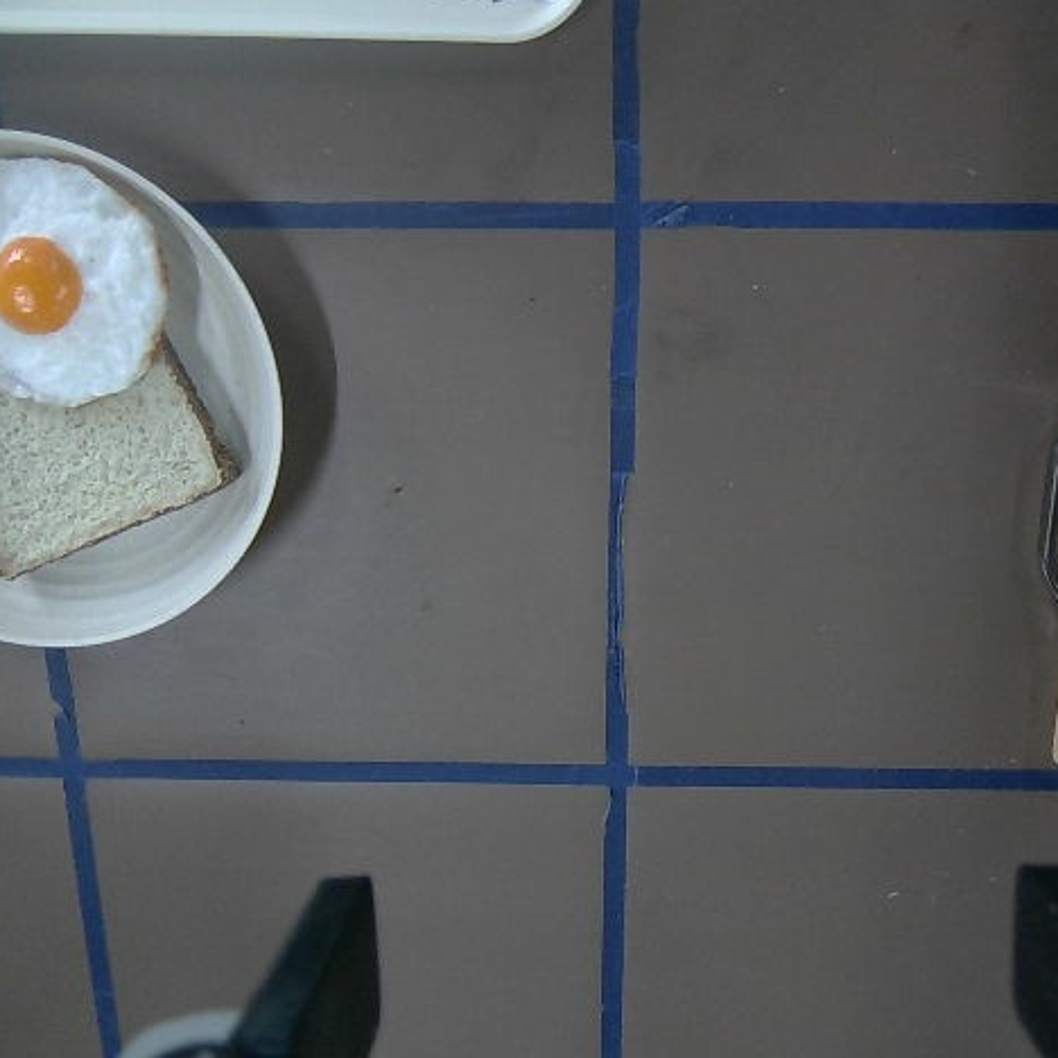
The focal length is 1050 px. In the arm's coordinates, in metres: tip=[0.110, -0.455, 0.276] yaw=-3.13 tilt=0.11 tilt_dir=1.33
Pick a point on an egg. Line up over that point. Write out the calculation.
Egg: at (41, 272)
Going straight down, the gripper lands at: (659, 521)
Offset right in the image ≈ -0.226 m
Offset up in the image ≈ 0.105 m
Image right, in the arm's axes = (cos(yaw), sin(yaw)) = (cos(-3.13), sin(-3.13)) = (-1.000, -0.012)
Image up, in the arm's axes = (-sin(yaw), cos(yaw)) = (0.012, -1.000)
Move = offset right × image right + offset up × image up = -0.226 × (-1.000, -0.012) + 0.105 × (0.012, -1.000) = (0.227, -0.102) m
Goal = tip + move = (0.110, -0.455) + (0.227, -0.102) = (0.337, -0.557) m
Distance to move = √(0.227² + (-0.102)²) = 0.249 m
Lined up to begin with (within 0.02 m)? 0.249 ≥ 0.02, so no
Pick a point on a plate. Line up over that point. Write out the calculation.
Plate: at (125, 584)
Going straight down, the gripper lands at: (659, 521)
Offset right in the image ≈ -0.222 m
Offset up in the image ≈ -0.021 m
Image right, in the arm's axes = (cos(yaw), sin(yaw)) = (cos(-3.13), sin(-3.13)) = (-1.000, -0.012)
Image up, in the arm's axes = (-sin(yaw), cos(yaw)) = (0.012, -1.000)
Move = offset right × image right + offset up × image up = -0.222 × (-1.000, -0.012) + (-0.021) × (0.012, -1.000) = (0.222, 0.024) m
Goal = tip + move = (0.110, -0.455) + (0.222, 0.024) = (0.332, -0.431) m
Distance to move = √(0.222² + 0.024²) = 0.223 m
Lined up to begin with (within 0.02 m)? 0.223 ≥ 0.02, so no
